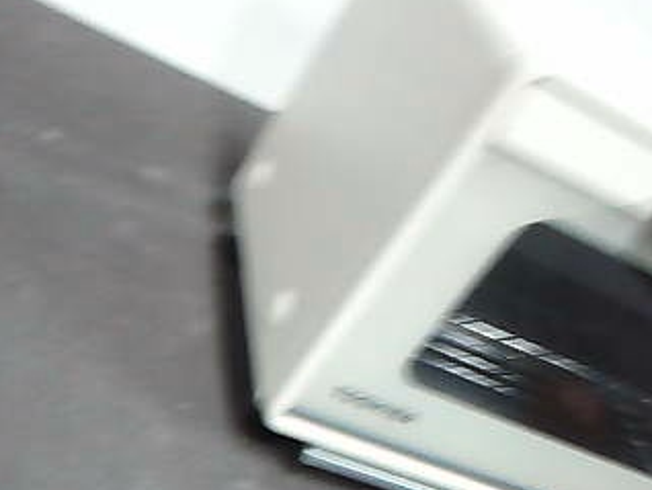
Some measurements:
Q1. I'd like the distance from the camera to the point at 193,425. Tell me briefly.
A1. Close to 0.405 m.

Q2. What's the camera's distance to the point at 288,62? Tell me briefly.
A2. Approximately 0.761 m.

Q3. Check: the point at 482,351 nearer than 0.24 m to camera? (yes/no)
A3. No

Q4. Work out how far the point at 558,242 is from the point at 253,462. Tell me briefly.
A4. Best guess: 0.161 m.

